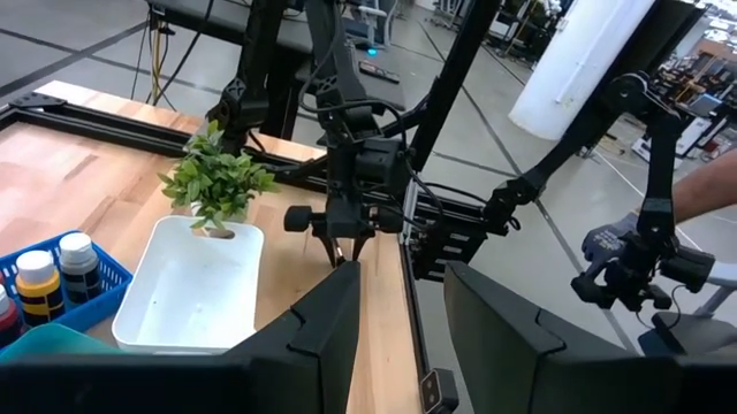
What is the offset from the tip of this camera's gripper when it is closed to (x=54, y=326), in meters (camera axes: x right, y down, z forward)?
(-0.319, 0.093, 0.249)

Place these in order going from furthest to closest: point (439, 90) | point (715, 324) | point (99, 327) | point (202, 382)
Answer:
1. point (715, 324)
2. point (439, 90)
3. point (99, 327)
4. point (202, 382)

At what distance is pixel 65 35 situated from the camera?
9.216 feet

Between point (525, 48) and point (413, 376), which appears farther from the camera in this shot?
point (525, 48)

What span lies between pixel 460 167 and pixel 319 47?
2724 mm

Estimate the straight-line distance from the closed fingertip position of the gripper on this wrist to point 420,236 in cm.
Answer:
76.1

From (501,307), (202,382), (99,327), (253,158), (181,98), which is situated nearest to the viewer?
(202,382)

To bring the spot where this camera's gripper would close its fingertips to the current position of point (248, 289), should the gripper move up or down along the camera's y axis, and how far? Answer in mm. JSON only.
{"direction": "down", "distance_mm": 86}

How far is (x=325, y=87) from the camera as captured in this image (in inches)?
21.03

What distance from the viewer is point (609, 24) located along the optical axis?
3502 millimetres

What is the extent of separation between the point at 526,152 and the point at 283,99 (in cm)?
335.7

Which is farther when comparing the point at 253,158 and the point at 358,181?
the point at 253,158

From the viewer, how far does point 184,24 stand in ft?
3.394

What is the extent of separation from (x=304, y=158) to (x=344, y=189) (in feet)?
1.082

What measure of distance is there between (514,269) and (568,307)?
366 mm

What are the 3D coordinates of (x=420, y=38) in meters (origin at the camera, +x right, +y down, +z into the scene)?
(0.727, -2.562, 5.503)

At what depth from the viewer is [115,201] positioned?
593mm

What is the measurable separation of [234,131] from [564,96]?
4.189m

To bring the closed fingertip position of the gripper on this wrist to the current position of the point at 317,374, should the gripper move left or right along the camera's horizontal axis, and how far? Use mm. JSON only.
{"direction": "left", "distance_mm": 18}

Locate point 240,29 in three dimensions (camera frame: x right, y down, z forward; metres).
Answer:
(-0.370, -0.512, 1.040)

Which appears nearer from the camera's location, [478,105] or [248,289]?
[248,289]

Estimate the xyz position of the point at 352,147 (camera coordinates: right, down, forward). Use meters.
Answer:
(-0.028, -0.093, 0.547)

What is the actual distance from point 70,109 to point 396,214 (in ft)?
2.173

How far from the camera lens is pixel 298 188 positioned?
0.779 metres

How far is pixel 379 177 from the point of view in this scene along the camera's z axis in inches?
21.28

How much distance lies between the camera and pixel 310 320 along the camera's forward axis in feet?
0.226

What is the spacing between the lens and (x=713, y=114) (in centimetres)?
441.7
